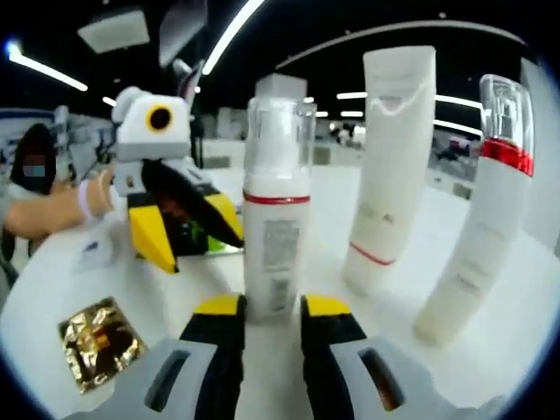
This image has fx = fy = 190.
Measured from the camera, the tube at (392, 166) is 10.5 cm away.
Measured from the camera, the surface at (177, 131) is 16.5 cm away.
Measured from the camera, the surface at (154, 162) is 15.3 cm away.
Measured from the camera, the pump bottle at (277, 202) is 7.7 cm away.
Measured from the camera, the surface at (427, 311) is 8.9 cm away.
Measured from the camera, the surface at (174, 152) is 16.9 cm away.
